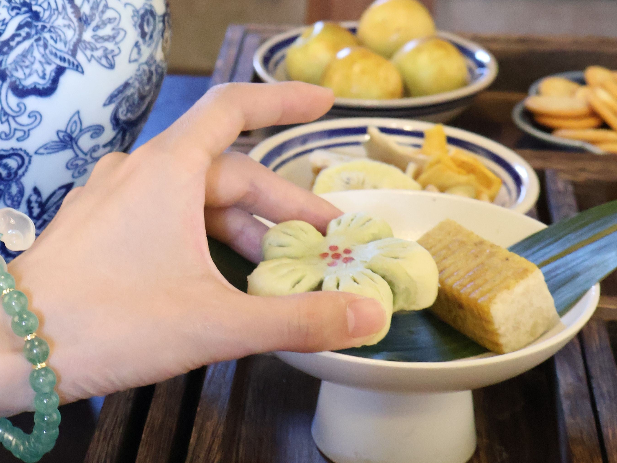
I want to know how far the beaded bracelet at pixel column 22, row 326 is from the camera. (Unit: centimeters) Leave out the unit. 64.8
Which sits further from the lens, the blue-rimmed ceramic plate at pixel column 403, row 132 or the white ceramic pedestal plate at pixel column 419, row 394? blue-rimmed ceramic plate
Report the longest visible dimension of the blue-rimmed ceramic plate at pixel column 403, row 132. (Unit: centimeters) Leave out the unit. 14.5
